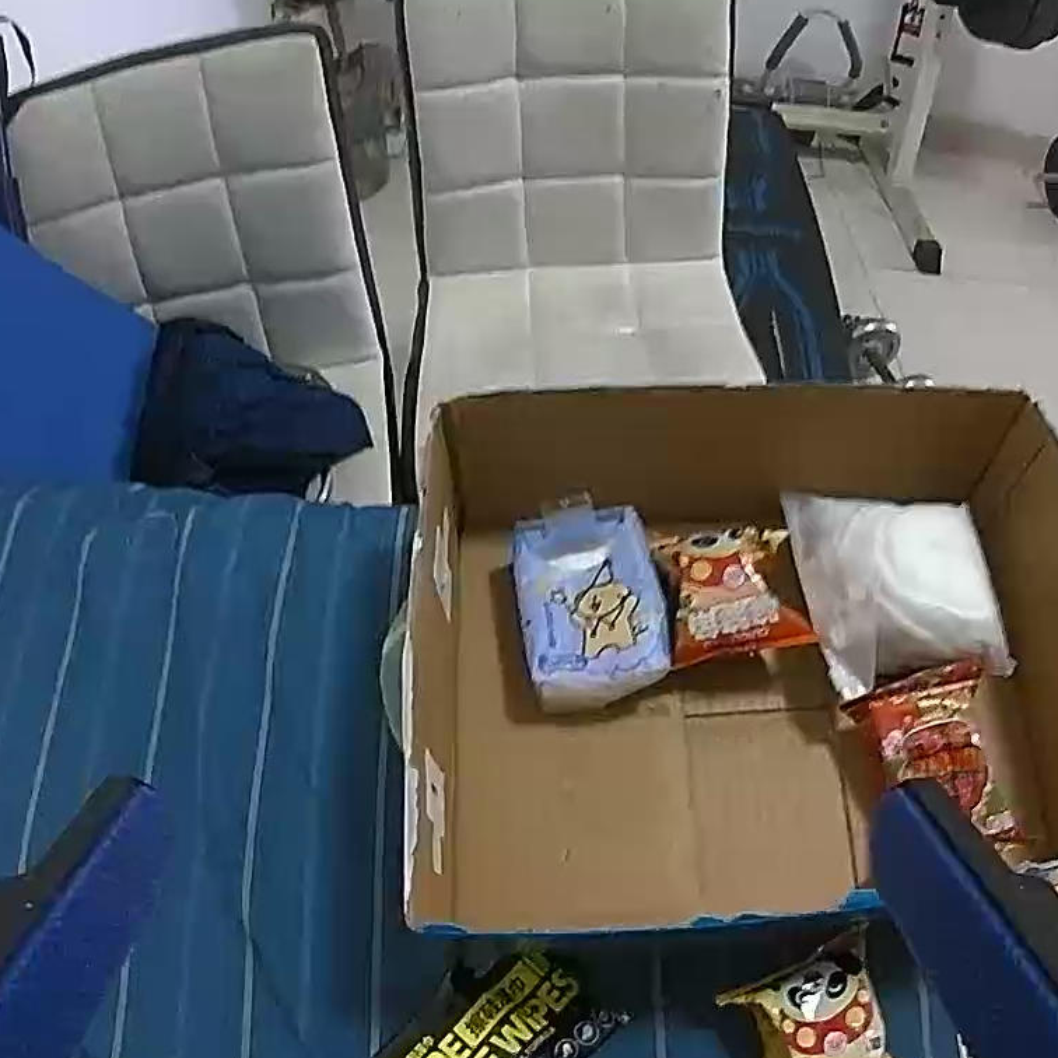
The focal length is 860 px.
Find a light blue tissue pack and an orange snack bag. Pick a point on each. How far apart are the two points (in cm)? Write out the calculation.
Light blue tissue pack: pixel (591, 612), depth ≈ 43.8 cm
Orange snack bag: pixel (727, 598), depth ≈ 42.8 cm
Difference across the image ≈ 7.0 cm
Depth difference = 43.8 − 42.8 = 1.0 cm
Total distance = √(difference across the image² + depth difference²) = √(7.0² + 1.0²) = 7.1 cm
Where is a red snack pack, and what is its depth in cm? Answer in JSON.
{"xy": [929, 749], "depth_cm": 38.1}
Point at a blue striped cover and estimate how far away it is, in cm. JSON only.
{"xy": [21, 672], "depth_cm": 45.2}
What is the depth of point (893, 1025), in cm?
34.2
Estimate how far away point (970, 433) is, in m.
0.441
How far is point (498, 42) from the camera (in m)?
0.899
